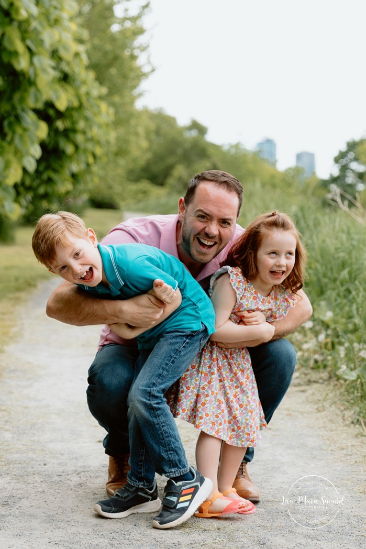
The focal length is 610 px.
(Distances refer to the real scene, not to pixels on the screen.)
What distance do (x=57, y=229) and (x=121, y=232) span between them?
65 centimetres

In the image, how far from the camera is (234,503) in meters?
2.43

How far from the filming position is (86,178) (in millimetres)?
9602

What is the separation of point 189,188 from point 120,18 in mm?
13867

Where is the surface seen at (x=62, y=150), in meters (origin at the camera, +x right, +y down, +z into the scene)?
(-1.54, -1.59, 7.85)

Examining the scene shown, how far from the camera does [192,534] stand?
2277 millimetres

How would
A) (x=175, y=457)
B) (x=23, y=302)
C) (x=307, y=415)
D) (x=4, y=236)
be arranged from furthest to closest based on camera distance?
(x=4, y=236)
(x=23, y=302)
(x=307, y=415)
(x=175, y=457)

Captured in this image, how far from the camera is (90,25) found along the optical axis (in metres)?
15.0

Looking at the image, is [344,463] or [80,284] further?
[344,463]

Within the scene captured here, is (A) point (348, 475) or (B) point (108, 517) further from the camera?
(A) point (348, 475)

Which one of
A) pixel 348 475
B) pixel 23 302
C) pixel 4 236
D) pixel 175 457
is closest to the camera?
pixel 175 457

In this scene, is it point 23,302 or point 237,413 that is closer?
point 237,413

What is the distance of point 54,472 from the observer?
288cm

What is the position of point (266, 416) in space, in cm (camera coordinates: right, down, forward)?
(39, 65, 283)

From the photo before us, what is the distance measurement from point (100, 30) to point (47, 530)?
14429 mm

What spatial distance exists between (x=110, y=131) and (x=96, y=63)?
21.8ft

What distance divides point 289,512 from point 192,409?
0.58 metres

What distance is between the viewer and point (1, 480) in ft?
8.98

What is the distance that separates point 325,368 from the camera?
4.59 m

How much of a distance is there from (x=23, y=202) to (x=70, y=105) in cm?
133

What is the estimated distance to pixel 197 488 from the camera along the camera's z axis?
230 cm

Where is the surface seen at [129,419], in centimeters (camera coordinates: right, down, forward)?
(-21, 56, 238)

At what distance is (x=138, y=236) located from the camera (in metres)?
2.90
